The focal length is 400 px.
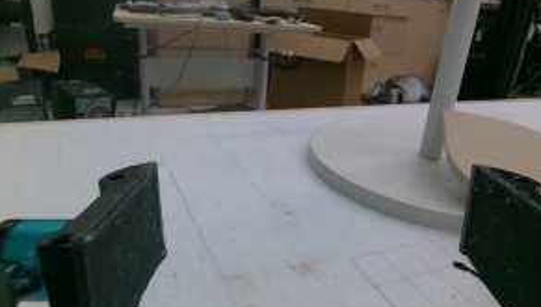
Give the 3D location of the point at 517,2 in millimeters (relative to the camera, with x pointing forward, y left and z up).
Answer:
(1332, -815, 497)

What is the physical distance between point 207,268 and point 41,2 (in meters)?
3.108

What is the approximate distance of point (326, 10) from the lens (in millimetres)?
2572

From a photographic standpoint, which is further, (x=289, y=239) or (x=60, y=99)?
(x=60, y=99)

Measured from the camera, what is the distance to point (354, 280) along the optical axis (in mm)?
207

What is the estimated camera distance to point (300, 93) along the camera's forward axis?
2.561m

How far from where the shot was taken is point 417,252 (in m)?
0.235

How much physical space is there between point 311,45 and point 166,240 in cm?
220.9

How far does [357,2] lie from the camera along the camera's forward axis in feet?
9.390

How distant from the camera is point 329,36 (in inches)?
100.34

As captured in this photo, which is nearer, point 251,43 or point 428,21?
point 251,43

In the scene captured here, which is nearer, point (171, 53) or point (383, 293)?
point (383, 293)

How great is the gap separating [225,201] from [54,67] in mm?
2341

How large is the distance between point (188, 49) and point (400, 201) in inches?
92.86

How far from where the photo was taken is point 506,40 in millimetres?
1384

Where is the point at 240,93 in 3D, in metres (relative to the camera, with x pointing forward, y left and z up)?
(2.678, 0.196, 0.390)

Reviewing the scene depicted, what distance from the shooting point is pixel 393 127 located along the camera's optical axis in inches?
16.44
